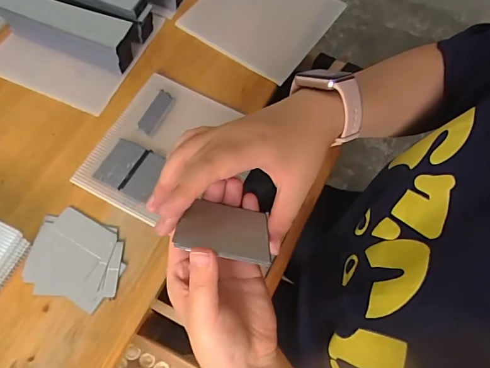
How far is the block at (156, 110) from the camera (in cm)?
44.0
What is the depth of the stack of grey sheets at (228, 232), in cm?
27.3
